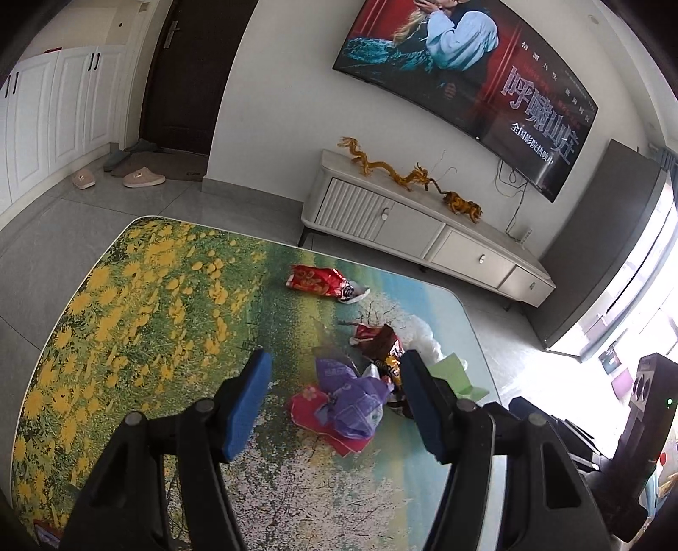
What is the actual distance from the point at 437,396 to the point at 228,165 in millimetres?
1457

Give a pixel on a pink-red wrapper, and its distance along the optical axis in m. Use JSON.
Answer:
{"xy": [307, 409], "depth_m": 0.190}

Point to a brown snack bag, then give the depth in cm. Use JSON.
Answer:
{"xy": [381, 343], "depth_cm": 25.6}

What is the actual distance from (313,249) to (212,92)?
1.455 meters

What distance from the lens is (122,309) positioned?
0.685 ft

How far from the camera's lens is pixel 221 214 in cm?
118.6

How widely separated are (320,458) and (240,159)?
1.382 metres

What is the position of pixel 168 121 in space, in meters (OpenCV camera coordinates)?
(-1.311, -1.290, 1.428)

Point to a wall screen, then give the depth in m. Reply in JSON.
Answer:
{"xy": [466, 85], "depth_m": 0.843}

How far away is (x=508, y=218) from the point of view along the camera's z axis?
1.415 metres

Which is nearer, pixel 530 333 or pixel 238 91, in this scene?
pixel 238 91

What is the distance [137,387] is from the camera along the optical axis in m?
0.167

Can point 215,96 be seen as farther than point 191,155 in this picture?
No

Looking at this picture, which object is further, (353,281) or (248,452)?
(353,281)

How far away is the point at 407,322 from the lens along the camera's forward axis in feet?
1.166

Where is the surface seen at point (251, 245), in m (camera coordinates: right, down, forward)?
(-0.120, -0.057, 0.358)

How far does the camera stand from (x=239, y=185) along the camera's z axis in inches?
50.84

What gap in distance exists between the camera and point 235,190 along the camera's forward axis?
129.8cm

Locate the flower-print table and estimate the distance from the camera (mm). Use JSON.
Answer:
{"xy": [148, 296], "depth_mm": 235}

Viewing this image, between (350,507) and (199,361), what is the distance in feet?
0.621

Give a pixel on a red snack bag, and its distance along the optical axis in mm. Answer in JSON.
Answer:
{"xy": [318, 281], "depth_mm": 316}

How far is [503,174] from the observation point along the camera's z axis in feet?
4.013

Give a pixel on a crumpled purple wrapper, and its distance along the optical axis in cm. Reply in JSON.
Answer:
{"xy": [351, 399], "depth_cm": 16.5}
